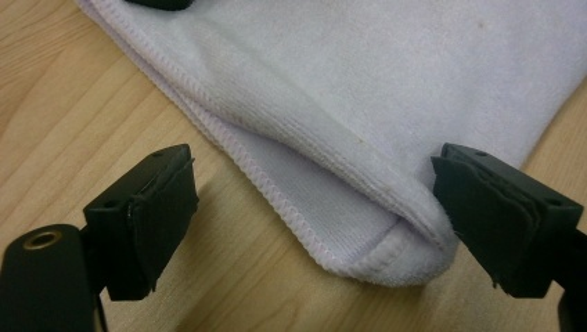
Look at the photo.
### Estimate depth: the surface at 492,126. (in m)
Its depth is about 0.108 m.

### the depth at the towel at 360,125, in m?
0.107 m.

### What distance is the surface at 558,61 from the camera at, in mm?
Approximately 123 mm.

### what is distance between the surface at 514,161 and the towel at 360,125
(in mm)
The distance is about 54 mm.

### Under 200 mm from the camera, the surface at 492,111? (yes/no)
Yes.

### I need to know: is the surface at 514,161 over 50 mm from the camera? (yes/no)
Yes.

